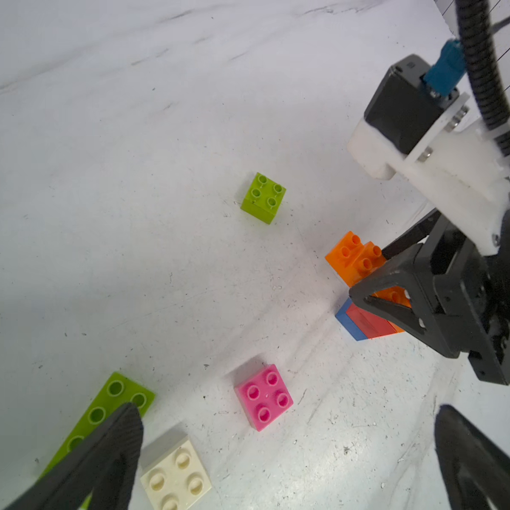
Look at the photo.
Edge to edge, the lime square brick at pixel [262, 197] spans 3.2 centimetres.
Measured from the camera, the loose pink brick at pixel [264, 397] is 20.5 centimetres away.
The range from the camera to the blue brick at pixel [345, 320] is 26.0 centimetres.
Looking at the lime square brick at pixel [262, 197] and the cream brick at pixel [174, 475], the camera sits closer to the cream brick.
